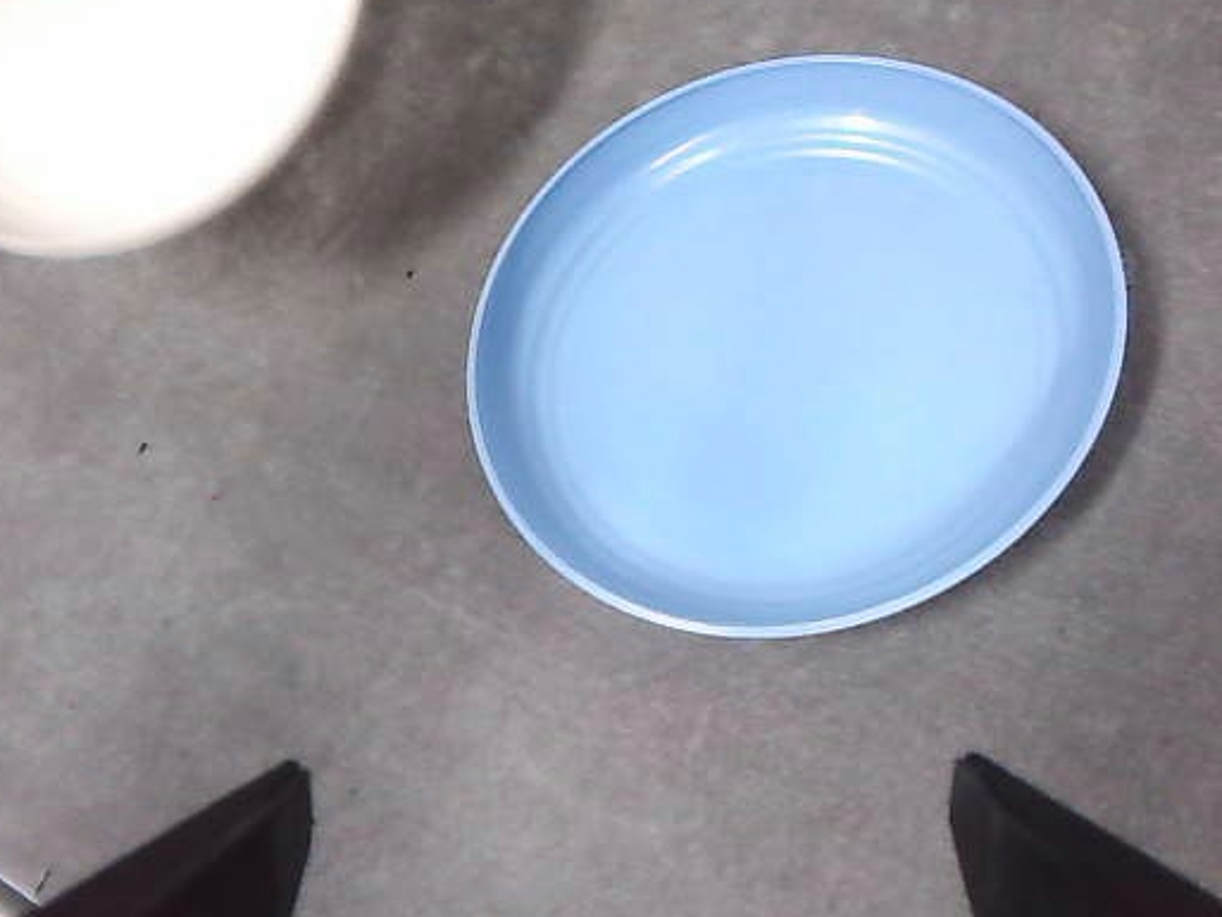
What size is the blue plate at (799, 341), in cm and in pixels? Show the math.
Real size: about 19.8 cm
Edges: (472, 346), (1123, 346)
Apparent size = 1123 - 472 = 651 px
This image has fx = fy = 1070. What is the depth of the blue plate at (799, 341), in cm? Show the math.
Distance = focal length * real size / apparent size = 1070 * 19.8 / 651 = 32.5 cm
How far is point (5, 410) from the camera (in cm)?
43.6
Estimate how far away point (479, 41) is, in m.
0.437
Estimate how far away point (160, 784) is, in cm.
35.9
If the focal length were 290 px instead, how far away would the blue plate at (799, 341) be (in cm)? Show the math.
Distance = focal length * real size / apparent size = 290 * 19.8 / 651 = 8.8 cm
